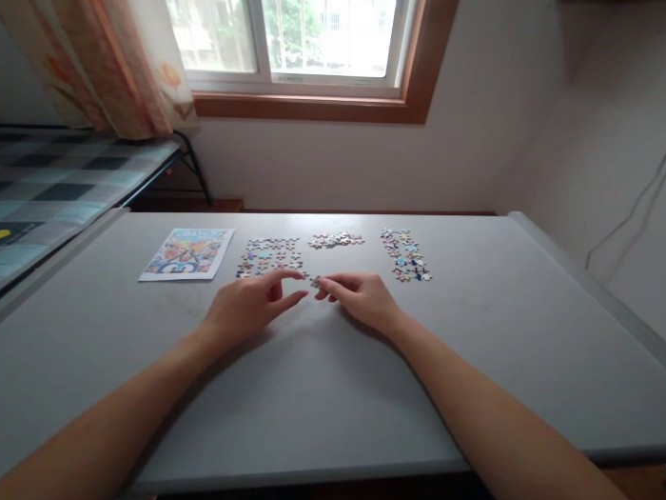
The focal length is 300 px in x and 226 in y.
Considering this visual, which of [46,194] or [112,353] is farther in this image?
[46,194]

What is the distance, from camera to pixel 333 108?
1.09 meters

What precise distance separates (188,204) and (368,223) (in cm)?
105.1

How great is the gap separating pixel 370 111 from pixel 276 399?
1.20 meters

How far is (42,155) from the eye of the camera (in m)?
0.96

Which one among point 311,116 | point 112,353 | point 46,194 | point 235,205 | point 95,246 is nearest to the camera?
point 112,353

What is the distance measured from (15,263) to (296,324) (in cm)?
58.5

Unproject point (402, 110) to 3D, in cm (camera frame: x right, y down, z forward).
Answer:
(26.8, -70.6, 107.9)

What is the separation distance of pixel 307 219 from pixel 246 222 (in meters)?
0.12

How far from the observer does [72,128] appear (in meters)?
1.09

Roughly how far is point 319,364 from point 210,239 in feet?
1.09

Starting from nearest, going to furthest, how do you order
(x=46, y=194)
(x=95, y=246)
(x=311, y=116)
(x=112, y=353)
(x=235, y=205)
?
1. (x=112, y=353)
2. (x=95, y=246)
3. (x=46, y=194)
4. (x=311, y=116)
5. (x=235, y=205)

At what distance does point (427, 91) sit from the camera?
1.01 metres

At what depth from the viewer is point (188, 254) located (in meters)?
0.51

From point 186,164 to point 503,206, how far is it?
1.34m

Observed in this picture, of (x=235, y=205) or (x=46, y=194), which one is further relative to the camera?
(x=235, y=205)

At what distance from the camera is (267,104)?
1.09 metres

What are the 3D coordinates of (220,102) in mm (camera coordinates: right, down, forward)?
(-411, -717, 1068)

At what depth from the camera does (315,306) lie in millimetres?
424

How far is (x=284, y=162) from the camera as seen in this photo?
1268 millimetres

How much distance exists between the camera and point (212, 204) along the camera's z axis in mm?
1431

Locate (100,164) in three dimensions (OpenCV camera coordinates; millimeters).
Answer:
(-721, -357, 954)

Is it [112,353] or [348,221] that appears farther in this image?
[348,221]
